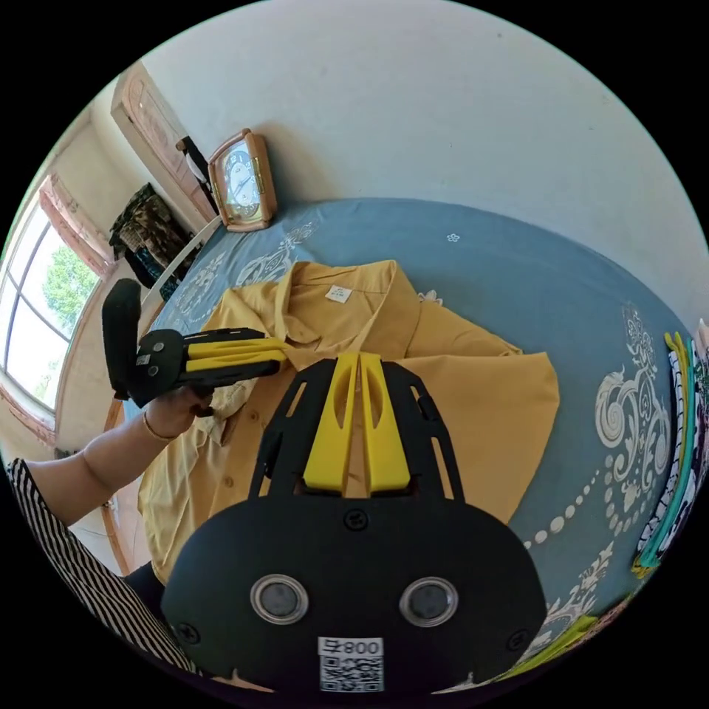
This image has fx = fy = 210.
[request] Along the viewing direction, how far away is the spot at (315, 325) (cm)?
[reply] The depth is 31.7 cm.
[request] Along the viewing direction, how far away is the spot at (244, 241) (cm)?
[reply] The depth is 60.2 cm.
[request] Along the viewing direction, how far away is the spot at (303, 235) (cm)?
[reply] The depth is 46.4 cm.
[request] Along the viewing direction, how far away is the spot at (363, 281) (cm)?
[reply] The depth is 31.1 cm.
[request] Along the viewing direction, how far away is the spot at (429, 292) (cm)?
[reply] The depth is 28.0 cm.
